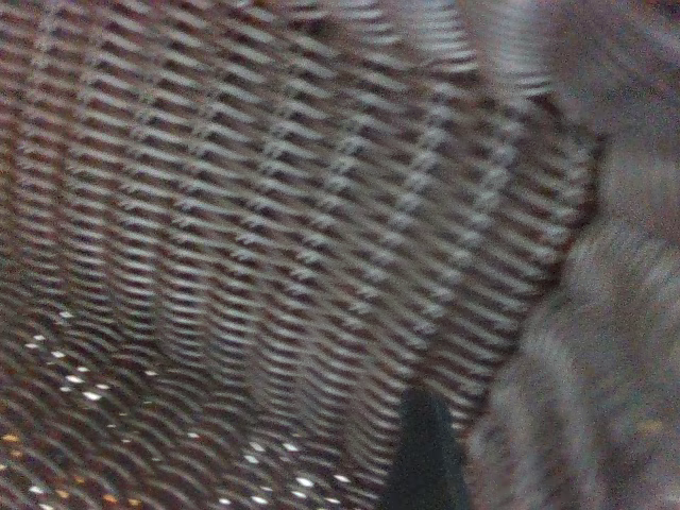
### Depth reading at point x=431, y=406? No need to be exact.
4 in, roughly.

